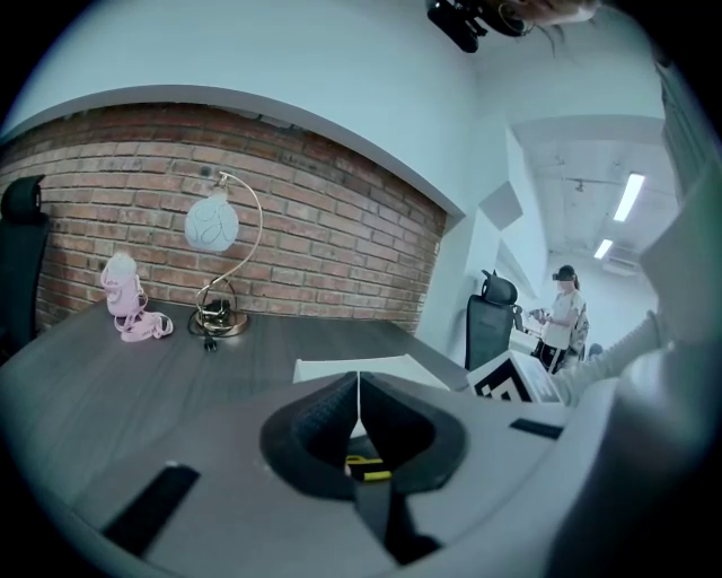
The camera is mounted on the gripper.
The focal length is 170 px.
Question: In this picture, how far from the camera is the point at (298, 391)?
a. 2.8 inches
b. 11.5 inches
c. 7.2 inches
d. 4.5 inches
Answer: a

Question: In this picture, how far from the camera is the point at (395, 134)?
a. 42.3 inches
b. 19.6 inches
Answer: b

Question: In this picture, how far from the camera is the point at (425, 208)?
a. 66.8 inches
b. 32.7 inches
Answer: b

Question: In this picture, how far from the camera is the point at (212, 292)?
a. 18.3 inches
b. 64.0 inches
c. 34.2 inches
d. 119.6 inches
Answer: a

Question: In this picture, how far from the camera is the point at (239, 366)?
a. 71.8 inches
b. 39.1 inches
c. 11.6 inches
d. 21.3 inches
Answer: c

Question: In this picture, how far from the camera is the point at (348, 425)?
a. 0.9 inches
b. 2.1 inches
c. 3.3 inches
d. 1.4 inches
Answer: c

